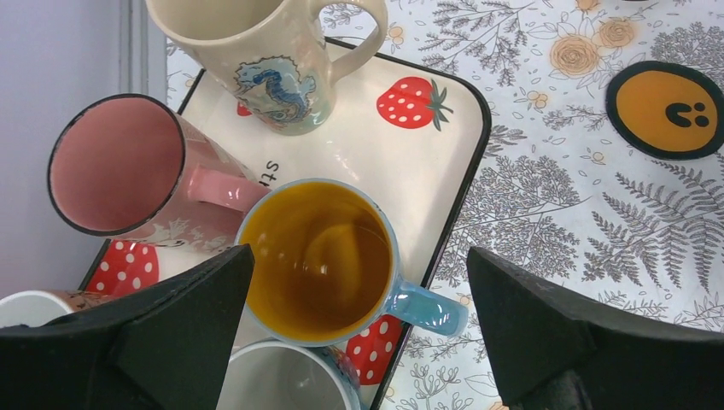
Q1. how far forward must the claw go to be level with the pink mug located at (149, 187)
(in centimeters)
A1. 11.1cm

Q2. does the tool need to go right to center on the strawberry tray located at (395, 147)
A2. Yes

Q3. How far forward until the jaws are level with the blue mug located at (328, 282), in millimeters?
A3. 60mm

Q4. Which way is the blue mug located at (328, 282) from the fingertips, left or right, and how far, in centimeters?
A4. Left 2.6cm

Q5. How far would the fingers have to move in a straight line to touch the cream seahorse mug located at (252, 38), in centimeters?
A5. 13.2cm

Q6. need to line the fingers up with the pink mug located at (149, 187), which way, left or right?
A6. Left

